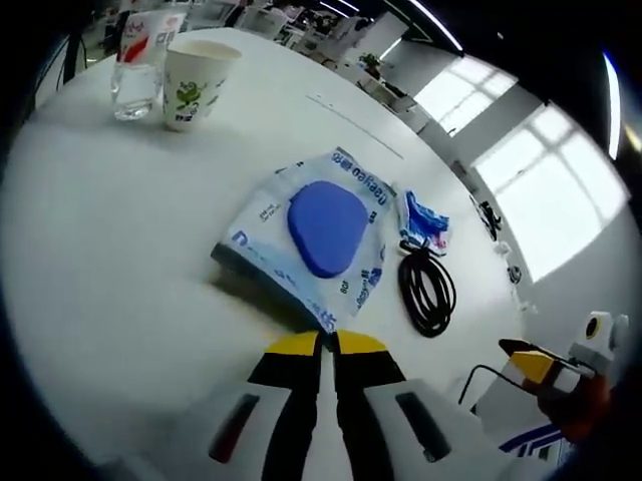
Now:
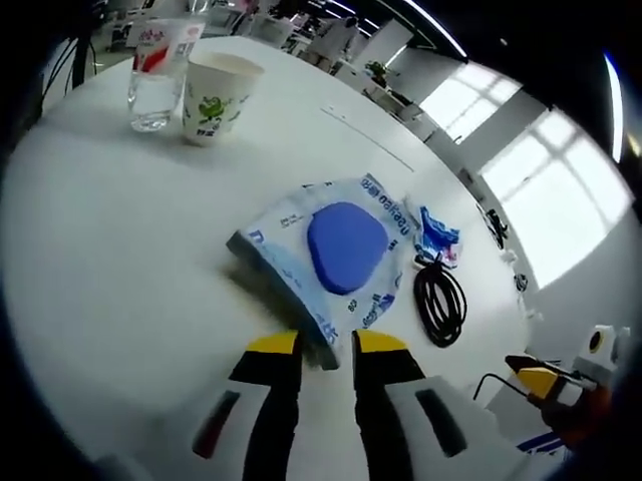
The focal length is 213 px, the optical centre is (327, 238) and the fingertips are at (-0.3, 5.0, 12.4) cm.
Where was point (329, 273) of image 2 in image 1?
[315, 257]
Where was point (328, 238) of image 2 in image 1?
[309, 223]
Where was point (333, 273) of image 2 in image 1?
[319, 257]
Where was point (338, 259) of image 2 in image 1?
[322, 242]
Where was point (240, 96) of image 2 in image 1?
[216, 80]
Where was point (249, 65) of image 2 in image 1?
[225, 50]
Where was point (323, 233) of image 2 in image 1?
[303, 219]
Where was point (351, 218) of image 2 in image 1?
[329, 198]
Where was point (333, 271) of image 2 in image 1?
[319, 255]
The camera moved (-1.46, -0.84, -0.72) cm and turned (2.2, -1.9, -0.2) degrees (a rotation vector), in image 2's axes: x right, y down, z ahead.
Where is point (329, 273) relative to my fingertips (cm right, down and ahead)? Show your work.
Match in image 1: (315, 257)
Lens distortion: small
Corrected for the turn = (315, 257) rotated by (-2.2, 1.9, 0.2) degrees = (322, 265)
Disparity in y = 265 - 273 = -8 px, too small to triangulate
Depth by eye ~ 16.2 cm
Right of the camera = (x - centre x) * depth / focal length = (329 - 327) * 16.2 / 213 = 0.2 cm
Down from the camera = (y - centre y) * depth / focal length = (273 - 238) * 16.2 / 213 = 2.7 cm
Offset = (right, down, depth) - fingertips = (0.2, 2.7, 16.2) - (-0.3, 5.0, 12.4) = (0.5, -2.3, 3.8) cm
Between the fingers? no
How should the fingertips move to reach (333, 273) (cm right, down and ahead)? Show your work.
Match in image 1: (319, 257)
Lens distortion: small
Corrected for the turn = (319, 257) rotated by (-2.2, 1.9, 0.2) degrees = (326, 265)
Disparity in y = 265 - 273 = -8 px, too small to triangulate
Depth by eye ~ 16.4 cm
Right of the camera = (x - centre x) * depth / focal length = (333 - 327) * 16.4 / 213 = 0.5 cm
Down from the camera = (y - centre y) * depth / focal length = (273 - 238) * 16.4 / 213 = 2.7 cm
Offset = (right, down, depth) - fingertips = (0.5, 2.7, 16.4) - (-0.3, 5.0, 12.4) = (0.8, -2.3, 4.0) cm
Between the fingers? no
